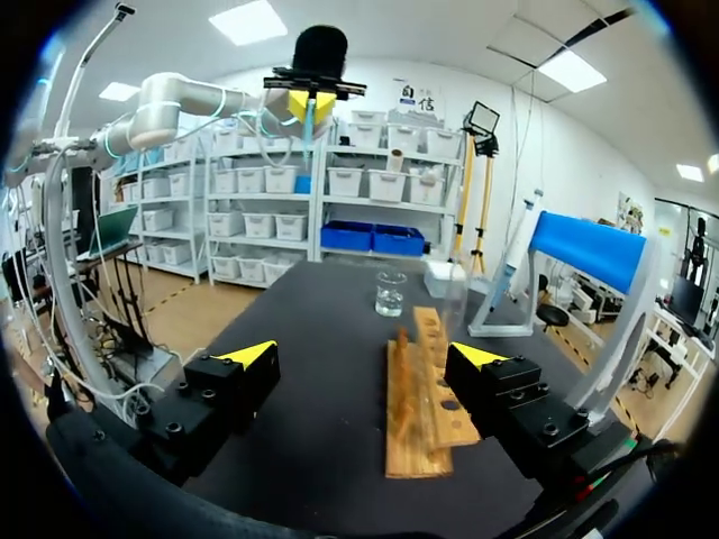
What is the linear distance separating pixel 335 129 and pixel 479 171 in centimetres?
153.7

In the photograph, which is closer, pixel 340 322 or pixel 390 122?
pixel 340 322

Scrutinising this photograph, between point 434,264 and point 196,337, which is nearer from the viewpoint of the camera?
point 434,264

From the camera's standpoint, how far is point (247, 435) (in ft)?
0.627

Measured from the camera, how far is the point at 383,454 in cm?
19.4

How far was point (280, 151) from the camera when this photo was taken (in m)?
1.771

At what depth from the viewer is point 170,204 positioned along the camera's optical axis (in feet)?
7.873

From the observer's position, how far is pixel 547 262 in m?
2.159

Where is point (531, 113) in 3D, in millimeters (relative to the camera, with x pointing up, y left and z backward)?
(1808, -2021, -1885)

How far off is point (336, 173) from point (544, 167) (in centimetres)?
243.6

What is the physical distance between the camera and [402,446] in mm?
192

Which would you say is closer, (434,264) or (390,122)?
(434,264)

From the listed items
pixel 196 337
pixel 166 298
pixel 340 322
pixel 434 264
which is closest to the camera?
pixel 340 322

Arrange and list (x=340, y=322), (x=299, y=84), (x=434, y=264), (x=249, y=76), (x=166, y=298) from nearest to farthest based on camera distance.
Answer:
(x=299, y=84) → (x=340, y=322) → (x=434, y=264) → (x=166, y=298) → (x=249, y=76)

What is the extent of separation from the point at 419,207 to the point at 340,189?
0.651m

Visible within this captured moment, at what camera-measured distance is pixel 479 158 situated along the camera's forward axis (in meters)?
2.111

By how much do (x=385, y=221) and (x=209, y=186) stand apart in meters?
1.866

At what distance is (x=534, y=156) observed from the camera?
6.710 ft

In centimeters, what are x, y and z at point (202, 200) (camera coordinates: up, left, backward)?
(76.4, 195.2, -230.7)

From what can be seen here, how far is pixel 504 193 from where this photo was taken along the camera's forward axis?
2206 mm

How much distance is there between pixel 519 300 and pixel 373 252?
5.714 feet

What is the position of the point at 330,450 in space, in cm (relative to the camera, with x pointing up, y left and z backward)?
(-20.1, 3.6, -19.4)

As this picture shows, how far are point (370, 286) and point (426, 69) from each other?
260.3cm
